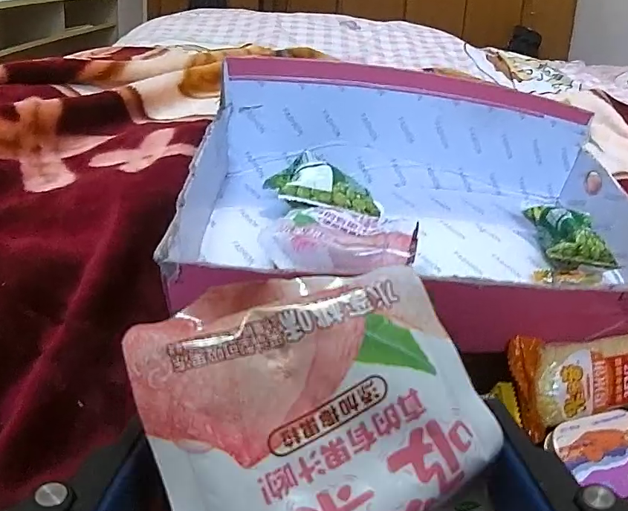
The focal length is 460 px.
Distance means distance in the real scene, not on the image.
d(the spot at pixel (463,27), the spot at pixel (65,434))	303.2 centimetres
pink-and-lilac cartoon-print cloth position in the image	no pink-and-lilac cartoon-print cloth in this image
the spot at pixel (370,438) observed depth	8.3 centimetres
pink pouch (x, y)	(340,248)
